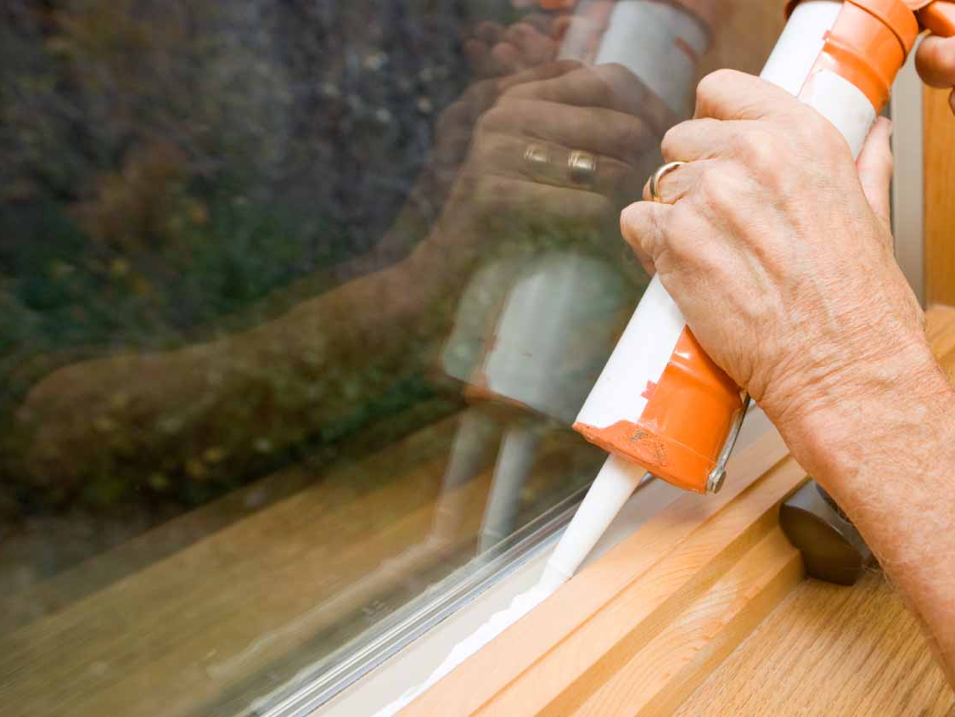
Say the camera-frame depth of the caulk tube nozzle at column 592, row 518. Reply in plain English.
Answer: The caulk tube nozzle at column 592, row 518 is at a depth of 364 millimetres.
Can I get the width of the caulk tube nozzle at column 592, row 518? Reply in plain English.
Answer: A grasp on the caulk tube nozzle at column 592, row 518 requires a jaw opening of about 13 millimetres.
